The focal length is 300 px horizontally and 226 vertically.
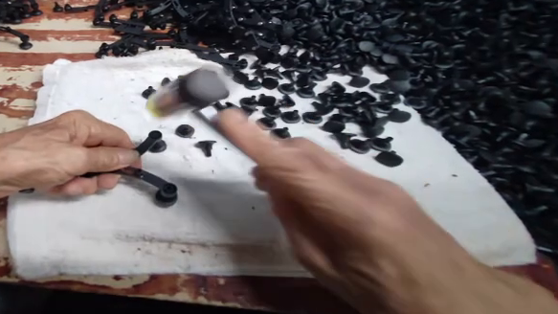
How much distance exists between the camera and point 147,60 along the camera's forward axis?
27.3 cm

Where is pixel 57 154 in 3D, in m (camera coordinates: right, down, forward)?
(-0.116, 0.006, 0.144)

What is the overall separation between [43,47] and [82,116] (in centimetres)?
22.1

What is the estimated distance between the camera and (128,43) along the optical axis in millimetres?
296

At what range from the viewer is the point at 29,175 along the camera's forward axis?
0.444ft

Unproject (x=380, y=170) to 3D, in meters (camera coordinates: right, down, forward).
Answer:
(0.071, 0.009, 0.306)

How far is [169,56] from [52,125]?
0.176 metres

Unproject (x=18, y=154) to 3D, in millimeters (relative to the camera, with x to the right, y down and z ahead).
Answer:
(-129, 7, 127)

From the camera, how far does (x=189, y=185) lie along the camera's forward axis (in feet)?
0.805

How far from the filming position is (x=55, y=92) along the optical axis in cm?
23.1

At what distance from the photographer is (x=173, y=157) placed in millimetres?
249

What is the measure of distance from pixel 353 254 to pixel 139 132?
172 mm

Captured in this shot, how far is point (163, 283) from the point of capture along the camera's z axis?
22.9cm

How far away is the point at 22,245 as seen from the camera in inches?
7.29

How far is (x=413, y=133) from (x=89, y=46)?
0.345 meters

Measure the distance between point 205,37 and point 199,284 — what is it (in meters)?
0.316

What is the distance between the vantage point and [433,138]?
0.335m
